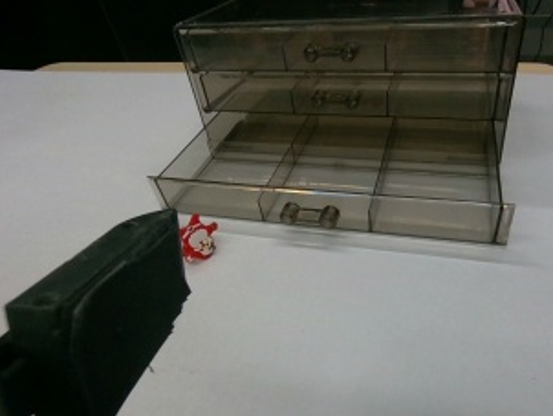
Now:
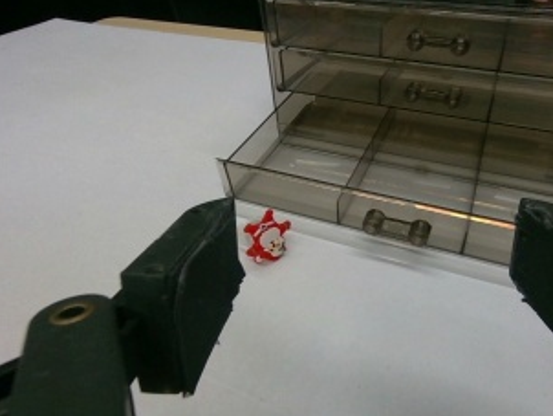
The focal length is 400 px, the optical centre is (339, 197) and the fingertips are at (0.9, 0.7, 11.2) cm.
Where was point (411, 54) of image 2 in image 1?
[310, 65]
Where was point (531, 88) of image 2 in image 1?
[417, 84]
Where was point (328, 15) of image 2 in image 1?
[237, 40]
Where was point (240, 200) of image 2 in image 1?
[179, 213]
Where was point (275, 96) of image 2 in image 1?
[203, 117]
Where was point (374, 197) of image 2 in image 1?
[289, 191]
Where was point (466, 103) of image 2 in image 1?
[363, 102]
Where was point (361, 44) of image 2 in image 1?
[269, 62]
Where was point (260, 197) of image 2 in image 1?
[196, 207]
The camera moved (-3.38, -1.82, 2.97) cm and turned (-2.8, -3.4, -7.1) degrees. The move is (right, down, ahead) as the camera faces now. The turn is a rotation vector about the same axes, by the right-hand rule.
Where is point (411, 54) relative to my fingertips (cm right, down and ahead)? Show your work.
In image 1: (310, 65)
Lens distortion: small
With the camera's turn undone = (310, 65) rotated by (2.8, 3.4, 7.1) degrees = (351, 42)
Disparity in x = 351 − 411 = -60 px
Pixels from centre = 351 − 339 = 12 px
Depth = (focal length × move right − pixels from centre × move ahead) / disparity = (400 × (-3.38) − 12 × 2.97) / (-60) = (-1352 − 35.64) / (-60) = -1387.64 / (-60) = 23.1 cm
Right of the camera = (x − centre x) × depth / focal length = (411 − 339) × 23.1 / 400 = 4.2 cm
Down from the camera = (y − centre y) × depth / focal length = (54 − 197) × 23.1 / 400 = -8.3 cm
Offset = (right, down, depth) − fingertips = (4.2, -8.3, 23.1) − (0.9, 0.7, 11.2) = (3.3, -9.0, 11.9) cm
If I closed now, would that point be between the fingertips? no
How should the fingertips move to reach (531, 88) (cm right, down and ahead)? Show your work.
In image 1: (417, 84)
Lens distortion: small
With the camera's turn undone = (417, 84) rotated by (2.8, 3.4, 7.1) degrees = (458, 73)
Disparity in x = 458 − 531 = -73 px
Pixels from centre = 458 − 339 = 119 px
Depth = (focal length × move right − pixels from centre × move ahead) / disparity = (400 × (-3.38) − 119 × 2.97) / (-73) = (-1352 − 353.43) / (-73) = -1705.43 / (-73) = 23.4 cm
Right of the camera = (x − centre x) × depth / focal length = (531 − 339) × 23.4 / 400 = 11.2 cm
Down from the camera = (y − centre y) × depth / focal length = (88 − 197) × 23.4 / 400 = -6.4 cm
Offset = (right, down, depth) − fingertips = (11.2, -6.4, 23.4) − (0.9, 0.7, 11.2) = (10.3, -7.1, 12.2) cm
If I closed now, would that point be between the fingertips? no
